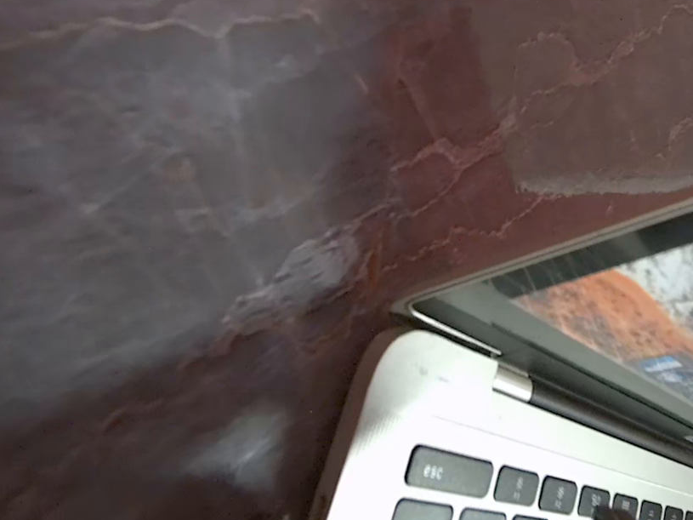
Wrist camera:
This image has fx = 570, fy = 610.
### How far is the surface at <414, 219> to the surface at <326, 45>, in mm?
about 37 mm

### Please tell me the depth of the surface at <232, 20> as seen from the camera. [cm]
about 9.5 cm

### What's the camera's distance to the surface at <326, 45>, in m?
about 0.105 m

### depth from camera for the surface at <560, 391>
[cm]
about 13.7 cm

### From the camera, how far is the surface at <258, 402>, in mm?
about 103 mm

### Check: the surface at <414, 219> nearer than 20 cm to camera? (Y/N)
Y

